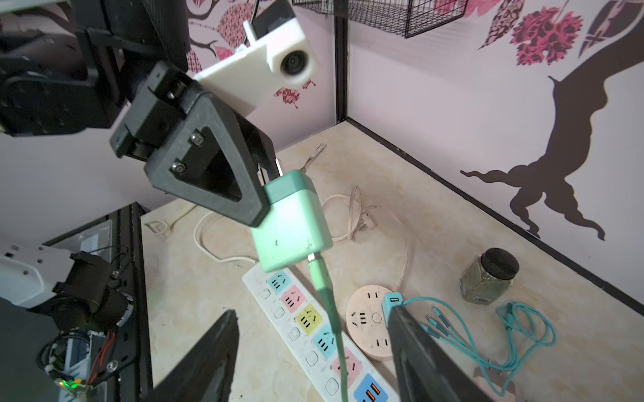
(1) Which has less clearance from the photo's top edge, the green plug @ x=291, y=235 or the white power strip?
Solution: The green plug
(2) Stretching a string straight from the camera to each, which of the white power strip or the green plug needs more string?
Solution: The white power strip
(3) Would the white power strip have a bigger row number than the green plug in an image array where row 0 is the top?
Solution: Yes
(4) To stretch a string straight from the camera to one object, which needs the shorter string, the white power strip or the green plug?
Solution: The green plug
